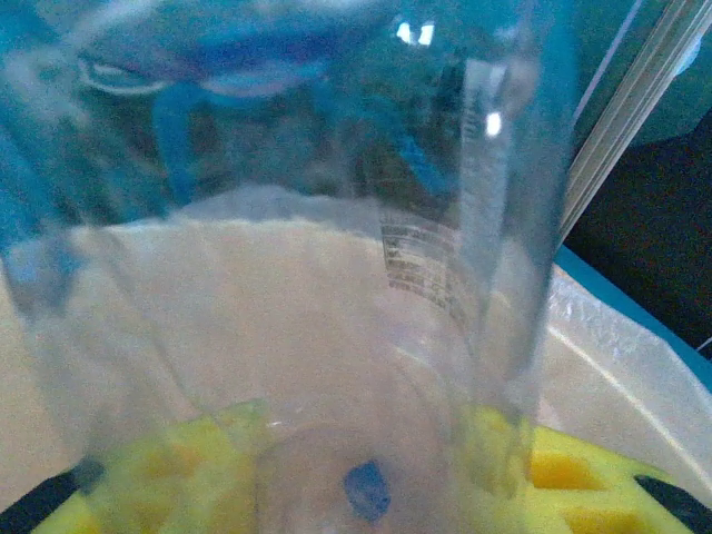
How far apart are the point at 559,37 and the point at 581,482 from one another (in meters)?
0.463

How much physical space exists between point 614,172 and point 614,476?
0.649m

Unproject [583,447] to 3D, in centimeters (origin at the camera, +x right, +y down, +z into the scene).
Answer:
(3.7, 2.9, 6.9)

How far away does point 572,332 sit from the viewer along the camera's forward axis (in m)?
0.139

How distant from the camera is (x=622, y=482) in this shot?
0.198ft

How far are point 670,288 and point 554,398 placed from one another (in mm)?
568

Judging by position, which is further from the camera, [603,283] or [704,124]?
[603,283]

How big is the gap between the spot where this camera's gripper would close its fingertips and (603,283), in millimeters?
673

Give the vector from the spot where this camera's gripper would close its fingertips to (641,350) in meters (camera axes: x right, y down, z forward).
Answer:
(0.085, -0.009, 0.036)

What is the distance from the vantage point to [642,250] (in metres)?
0.601

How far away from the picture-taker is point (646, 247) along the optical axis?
0.596 m

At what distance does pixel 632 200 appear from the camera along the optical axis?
0.592 m

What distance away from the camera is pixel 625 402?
0.129 meters

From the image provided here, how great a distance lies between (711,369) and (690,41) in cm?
40.6

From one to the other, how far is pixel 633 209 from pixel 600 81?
0.632 ft

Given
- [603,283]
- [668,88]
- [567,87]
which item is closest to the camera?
[567,87]

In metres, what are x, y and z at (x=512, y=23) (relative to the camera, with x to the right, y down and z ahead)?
(0.135, -0.209, 0.371)

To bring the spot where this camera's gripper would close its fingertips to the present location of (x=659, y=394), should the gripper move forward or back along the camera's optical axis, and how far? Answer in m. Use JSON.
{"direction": "forward", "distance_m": 0.032}

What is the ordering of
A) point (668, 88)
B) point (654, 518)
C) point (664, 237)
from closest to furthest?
point (654, 518)
point (668, 88)
point (664, 237)

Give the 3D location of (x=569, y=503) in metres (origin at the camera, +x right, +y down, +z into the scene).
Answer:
(0.028, 0.031, 0.057)

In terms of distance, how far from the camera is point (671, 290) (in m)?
0.585

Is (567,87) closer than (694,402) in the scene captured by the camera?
No

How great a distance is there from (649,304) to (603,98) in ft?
0.979

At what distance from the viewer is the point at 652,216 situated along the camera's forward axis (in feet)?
1.892

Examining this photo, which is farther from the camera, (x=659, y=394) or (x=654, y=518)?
(x=659, y=394)

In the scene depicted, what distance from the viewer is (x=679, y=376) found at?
0.404ft
